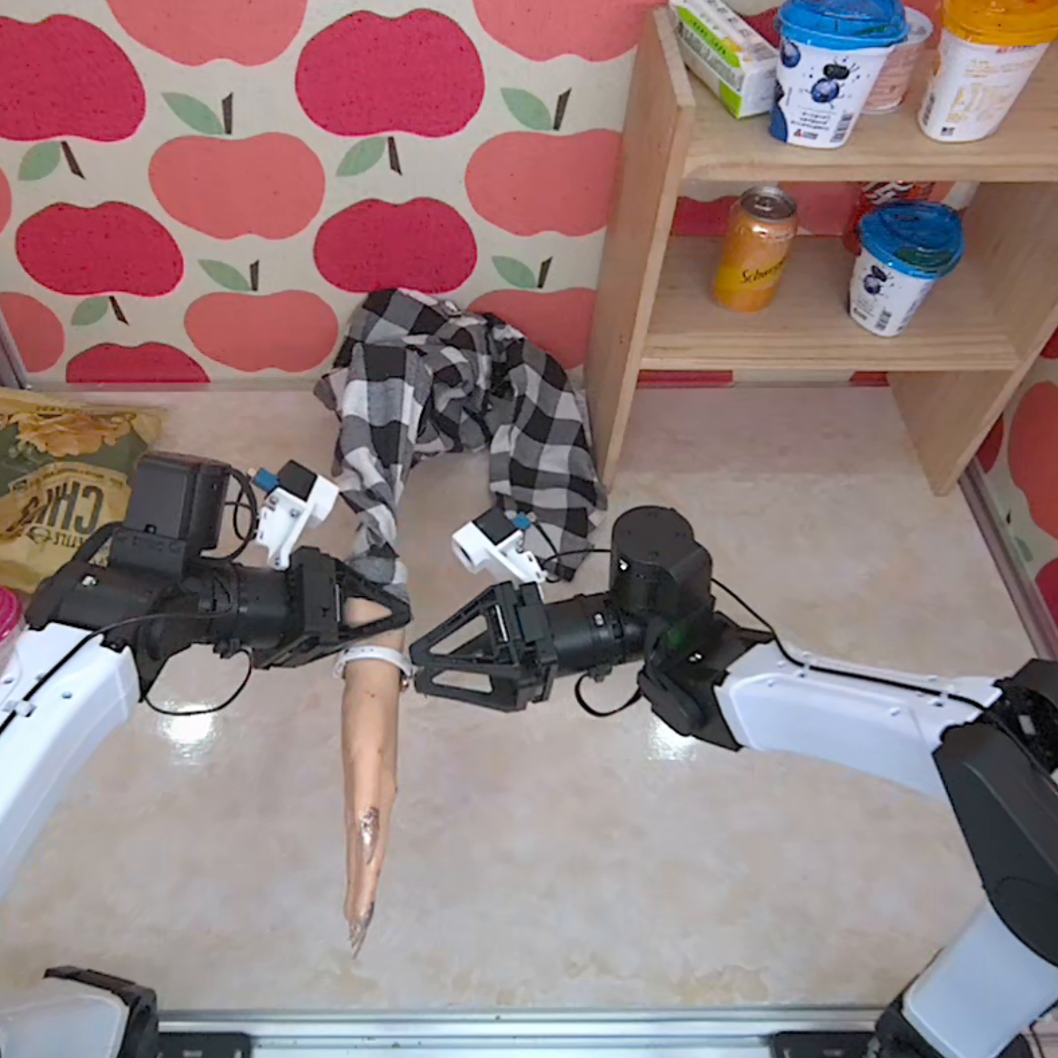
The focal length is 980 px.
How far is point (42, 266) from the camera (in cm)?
113.9
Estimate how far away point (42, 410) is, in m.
1.105
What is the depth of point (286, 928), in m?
0.838
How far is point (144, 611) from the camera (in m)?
0.564
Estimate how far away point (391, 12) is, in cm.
93.1
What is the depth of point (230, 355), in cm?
123.9
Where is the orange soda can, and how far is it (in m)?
(752, 254), 0.942 m
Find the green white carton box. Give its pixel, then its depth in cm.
(728, 55), 83.4 cm
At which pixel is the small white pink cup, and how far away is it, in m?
(888, 87), 0.834 m
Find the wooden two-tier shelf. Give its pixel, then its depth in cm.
(884, 250), 91.8 cm
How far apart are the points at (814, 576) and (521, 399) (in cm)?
37.6
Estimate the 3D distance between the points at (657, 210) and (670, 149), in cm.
5.7
